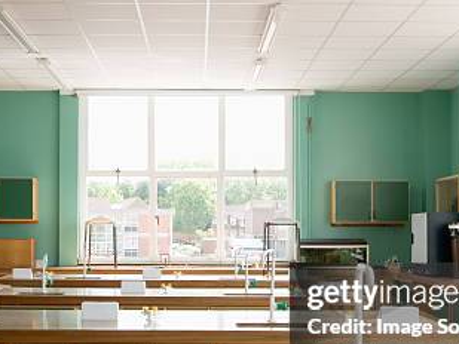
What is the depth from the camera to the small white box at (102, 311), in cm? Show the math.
Edges: (80, 311), (119, 311)
Actual size across the view ≈ 23.5 cm
Size in the image = 119 − 80 = 39 px
Focal length ≈ 800 px
Depth = focal length × actual size / size in the image = 800 × 23.5 / 39 = 482.1 cm
